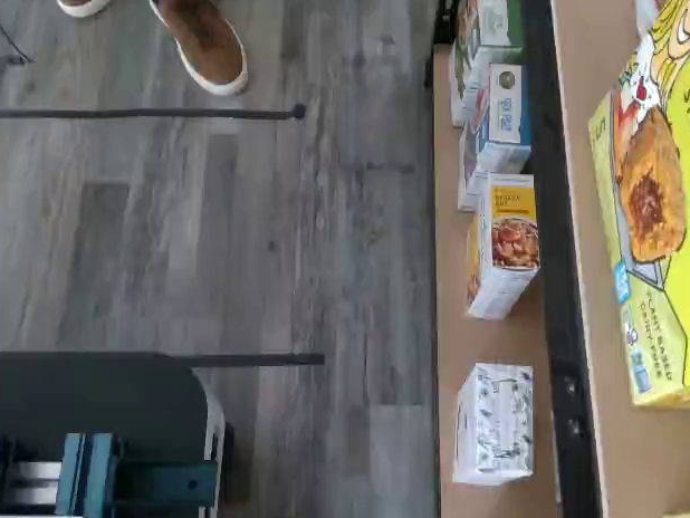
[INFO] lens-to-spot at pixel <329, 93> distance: 122.5 centimeters
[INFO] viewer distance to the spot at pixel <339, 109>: 121.0 centimeters
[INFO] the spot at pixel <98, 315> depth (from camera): 108.7 centimeters
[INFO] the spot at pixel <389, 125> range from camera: 119.5 centimeters
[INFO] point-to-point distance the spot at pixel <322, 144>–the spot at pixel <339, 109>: 7.9 centimeters
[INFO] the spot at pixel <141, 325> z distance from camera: 107.7 centimeters
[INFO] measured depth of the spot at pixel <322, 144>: 118.1 centimeters
